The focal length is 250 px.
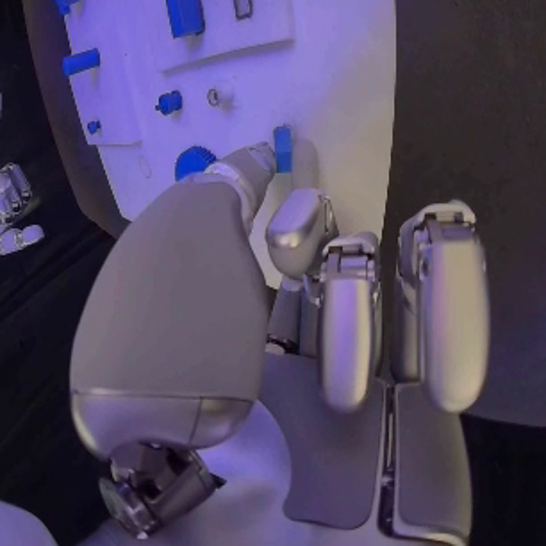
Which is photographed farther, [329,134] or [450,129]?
[329,134]

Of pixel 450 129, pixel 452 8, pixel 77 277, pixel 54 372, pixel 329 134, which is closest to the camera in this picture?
pixel 452 8

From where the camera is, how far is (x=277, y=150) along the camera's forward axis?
0.135 m

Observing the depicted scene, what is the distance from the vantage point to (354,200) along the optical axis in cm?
15.5

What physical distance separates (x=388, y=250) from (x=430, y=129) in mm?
74

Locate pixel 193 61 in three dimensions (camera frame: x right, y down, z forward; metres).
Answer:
(-0.055, -0.117, 0.138)

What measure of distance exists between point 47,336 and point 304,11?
0.924 metres

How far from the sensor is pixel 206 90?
15.6 centimetres

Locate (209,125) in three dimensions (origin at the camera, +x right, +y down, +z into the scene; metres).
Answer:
(-0.050, -0.092, 0.174)

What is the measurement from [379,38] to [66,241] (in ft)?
4.118

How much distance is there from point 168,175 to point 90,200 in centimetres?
36.1

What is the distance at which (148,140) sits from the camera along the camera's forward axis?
22.0 centimetres

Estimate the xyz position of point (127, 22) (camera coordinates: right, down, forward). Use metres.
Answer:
(-0.130, -0.173, 0.144)

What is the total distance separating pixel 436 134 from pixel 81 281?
1035 millimetres

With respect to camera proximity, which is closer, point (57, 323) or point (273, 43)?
point (273, 43)

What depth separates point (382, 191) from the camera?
0.462 ft

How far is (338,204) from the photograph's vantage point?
162mm

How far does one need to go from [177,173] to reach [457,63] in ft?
0.706

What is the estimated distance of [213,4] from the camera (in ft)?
0.351

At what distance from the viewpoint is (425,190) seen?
126mm

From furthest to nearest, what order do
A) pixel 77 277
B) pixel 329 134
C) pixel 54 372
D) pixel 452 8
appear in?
1. pixel 77 277
2. pixel 54 372
3. pixel 329 134
4. pixel 452 8

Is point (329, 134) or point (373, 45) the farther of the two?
point (329, 134)

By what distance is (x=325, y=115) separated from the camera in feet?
0.422
